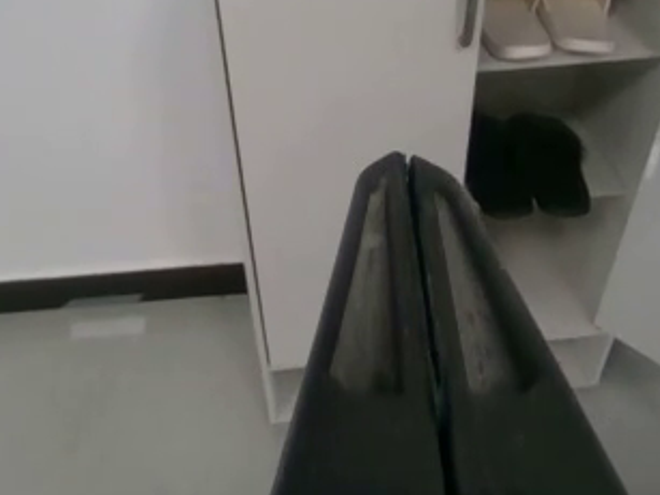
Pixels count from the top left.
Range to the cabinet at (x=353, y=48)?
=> 63.5 cm
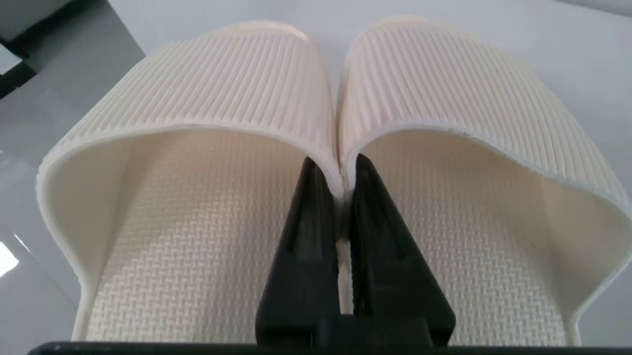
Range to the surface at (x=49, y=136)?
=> 127.6 cm
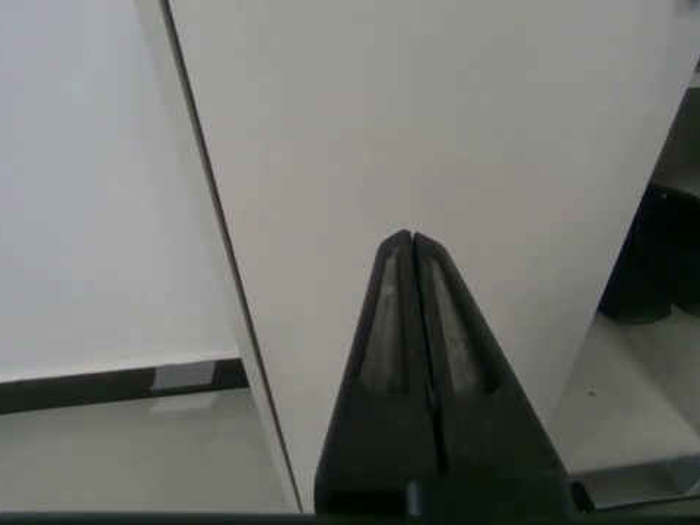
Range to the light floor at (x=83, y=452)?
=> 68.4 cm
